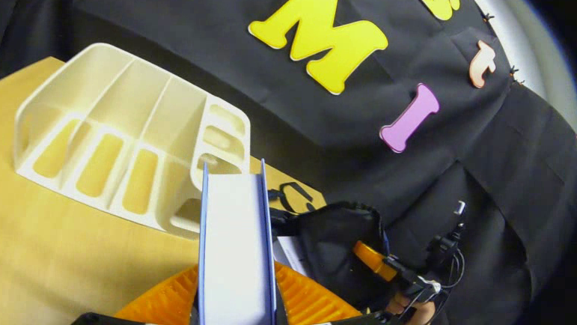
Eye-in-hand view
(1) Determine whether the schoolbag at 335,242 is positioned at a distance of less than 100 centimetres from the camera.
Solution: yes
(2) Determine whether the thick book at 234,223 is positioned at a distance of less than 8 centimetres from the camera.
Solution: no
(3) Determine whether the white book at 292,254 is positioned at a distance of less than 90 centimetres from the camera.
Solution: yes
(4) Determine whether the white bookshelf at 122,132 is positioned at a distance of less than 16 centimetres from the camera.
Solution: no
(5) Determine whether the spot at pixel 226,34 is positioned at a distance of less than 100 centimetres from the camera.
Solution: yes
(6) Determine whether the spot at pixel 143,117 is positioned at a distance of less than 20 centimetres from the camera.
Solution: no
